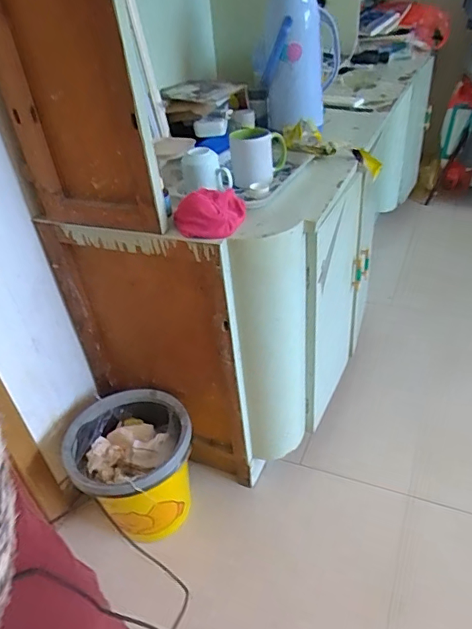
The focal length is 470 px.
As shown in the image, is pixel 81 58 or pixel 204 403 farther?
pixel 204 403

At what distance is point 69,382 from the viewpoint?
1.130 metres

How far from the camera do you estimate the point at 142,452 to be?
1031mm

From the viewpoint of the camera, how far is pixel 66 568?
1.747 ft

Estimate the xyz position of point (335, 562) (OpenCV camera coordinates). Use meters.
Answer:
(0.221, 0.552, 1.021)

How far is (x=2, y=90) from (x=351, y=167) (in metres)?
0.653

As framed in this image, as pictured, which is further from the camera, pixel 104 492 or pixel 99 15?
pixel 104 492

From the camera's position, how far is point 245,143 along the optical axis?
3.068 ft

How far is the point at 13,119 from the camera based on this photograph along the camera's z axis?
31.30 inches

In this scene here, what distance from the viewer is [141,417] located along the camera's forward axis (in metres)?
1.100

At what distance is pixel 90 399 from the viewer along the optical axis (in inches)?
44.91

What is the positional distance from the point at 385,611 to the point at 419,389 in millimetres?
754

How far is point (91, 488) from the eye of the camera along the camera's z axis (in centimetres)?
92.5

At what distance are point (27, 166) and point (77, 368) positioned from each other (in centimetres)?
47.0

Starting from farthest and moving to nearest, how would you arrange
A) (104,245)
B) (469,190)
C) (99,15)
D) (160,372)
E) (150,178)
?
(469,190), (160,372), (104,245), (150,178), (99,15)

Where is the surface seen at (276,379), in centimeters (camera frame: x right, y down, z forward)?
(8.7, 14.0, 100.2)

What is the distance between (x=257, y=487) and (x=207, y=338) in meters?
0.455

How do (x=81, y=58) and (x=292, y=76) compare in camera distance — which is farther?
(x=292, y=76)

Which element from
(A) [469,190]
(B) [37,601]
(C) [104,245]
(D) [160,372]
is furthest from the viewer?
(A) [469,190]

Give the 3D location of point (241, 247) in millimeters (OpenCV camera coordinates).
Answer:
(10, -112, 803)

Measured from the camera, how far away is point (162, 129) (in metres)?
1.072

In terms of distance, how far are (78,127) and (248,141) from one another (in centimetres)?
31.0

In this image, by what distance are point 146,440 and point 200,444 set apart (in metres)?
0.161
